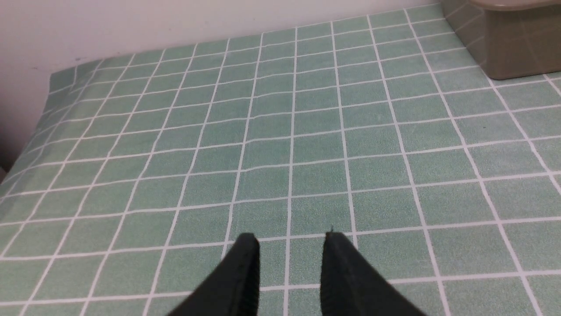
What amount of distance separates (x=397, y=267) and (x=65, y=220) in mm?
280

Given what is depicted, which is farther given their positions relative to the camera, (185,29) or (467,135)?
(185,29)

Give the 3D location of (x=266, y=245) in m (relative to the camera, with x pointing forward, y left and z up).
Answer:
(0.289, 0.012, -0.060)

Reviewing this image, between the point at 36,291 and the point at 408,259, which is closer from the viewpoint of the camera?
the point at 408,259

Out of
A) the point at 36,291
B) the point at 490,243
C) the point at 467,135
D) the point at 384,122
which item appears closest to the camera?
the point at 490,243

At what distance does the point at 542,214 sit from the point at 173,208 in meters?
0.275

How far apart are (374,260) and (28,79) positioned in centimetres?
62.4

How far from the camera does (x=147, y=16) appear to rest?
0.557 metres

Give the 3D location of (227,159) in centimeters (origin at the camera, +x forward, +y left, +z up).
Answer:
(37.0, 5.2, 0.4)

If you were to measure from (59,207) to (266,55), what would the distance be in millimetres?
291

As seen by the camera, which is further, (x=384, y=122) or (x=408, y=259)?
(x=384, y=122)

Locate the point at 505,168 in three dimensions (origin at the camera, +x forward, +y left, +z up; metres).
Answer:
(0.301, -0.169, -0.004)

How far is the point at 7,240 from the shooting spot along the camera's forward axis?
13.52 inches

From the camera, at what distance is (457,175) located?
0.998 feet

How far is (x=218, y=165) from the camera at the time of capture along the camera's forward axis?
365mm

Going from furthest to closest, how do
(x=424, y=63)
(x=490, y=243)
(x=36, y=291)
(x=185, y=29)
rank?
(x=185, y=29) → (x=424, y=63) → (x=36, y=291) → (x=490, y=243)

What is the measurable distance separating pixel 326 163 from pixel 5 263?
0.277m

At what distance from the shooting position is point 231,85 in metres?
0.468

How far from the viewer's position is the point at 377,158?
334 millimetres

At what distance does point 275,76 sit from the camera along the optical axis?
0.465 metres

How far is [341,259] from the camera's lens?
0.318ft

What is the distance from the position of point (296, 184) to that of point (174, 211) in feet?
0.344

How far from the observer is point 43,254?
0.323 meters
